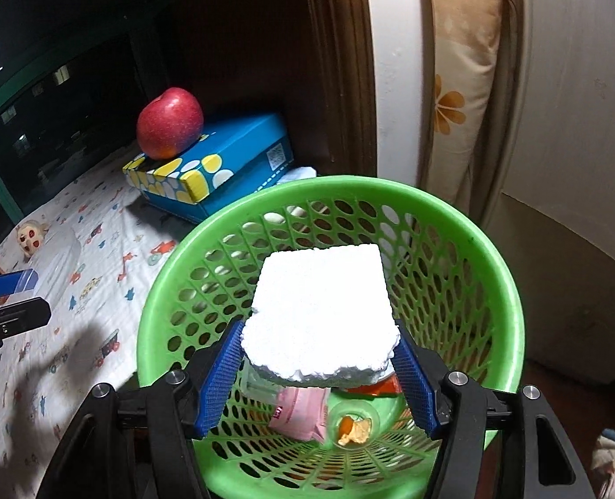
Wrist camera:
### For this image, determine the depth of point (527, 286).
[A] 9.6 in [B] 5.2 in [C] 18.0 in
C

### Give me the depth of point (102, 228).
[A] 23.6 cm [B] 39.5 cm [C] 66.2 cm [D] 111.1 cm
B

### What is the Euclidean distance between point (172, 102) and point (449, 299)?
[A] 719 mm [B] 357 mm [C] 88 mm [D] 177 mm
B

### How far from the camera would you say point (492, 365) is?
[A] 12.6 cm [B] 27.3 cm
A

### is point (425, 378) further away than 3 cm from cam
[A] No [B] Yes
B

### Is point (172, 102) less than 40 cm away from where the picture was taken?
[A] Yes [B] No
A

